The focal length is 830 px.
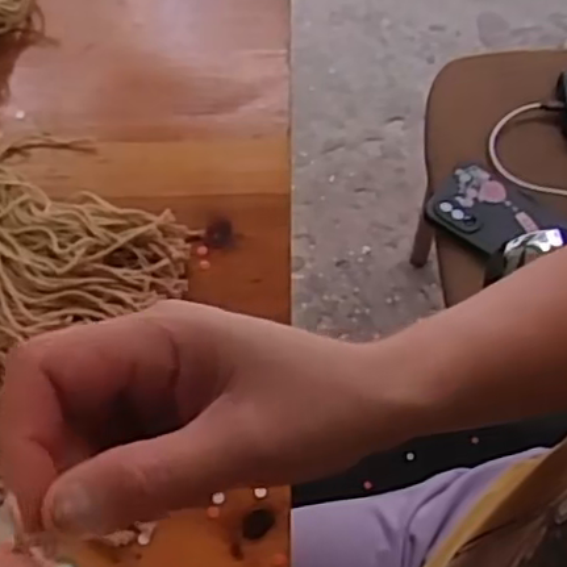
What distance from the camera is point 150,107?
0.46 meters

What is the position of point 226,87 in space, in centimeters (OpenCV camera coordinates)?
(-3.1, -11.0, 47.5)

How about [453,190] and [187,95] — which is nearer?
[187,95]

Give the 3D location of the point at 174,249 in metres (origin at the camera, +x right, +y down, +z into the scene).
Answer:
(-0.053, -0.016, 0.408)

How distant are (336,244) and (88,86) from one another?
0.77 meters

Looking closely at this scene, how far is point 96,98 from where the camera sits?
46.7cm

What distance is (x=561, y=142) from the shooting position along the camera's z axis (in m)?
0.80

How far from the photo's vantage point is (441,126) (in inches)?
31.77

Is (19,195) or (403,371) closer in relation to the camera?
(403,371)

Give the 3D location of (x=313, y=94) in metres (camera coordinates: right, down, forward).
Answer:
(0.049, -0.299, 1.334)

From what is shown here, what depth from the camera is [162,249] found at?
1.322ft

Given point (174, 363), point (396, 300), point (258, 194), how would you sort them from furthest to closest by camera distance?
point (396, 300)
point (258, 194)
point (174, 363)

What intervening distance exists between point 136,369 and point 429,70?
4.035 feet

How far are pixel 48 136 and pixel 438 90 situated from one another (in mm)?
479

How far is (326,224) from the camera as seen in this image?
4.048 feet

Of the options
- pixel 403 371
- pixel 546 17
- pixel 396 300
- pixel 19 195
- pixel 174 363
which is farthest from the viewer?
pixel 546 17

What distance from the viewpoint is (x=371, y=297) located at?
1182mm

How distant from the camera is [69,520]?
21.6 centimetres

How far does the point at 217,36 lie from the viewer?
0.49m

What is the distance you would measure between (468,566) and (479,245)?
41.6cm

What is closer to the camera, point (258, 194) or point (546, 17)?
point (258, 194)

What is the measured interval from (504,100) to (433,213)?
15.1cm

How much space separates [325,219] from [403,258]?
130 millimetres
